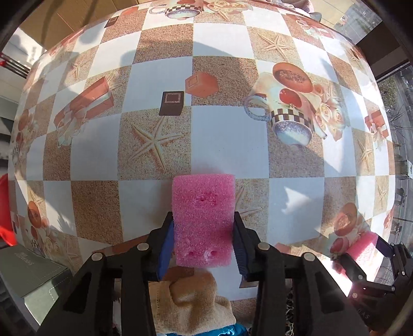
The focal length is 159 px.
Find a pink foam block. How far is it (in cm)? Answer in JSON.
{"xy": [203, 220], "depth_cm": 10.5}
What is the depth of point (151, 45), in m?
0.109
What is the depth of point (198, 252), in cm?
10.5
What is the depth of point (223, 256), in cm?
10.6
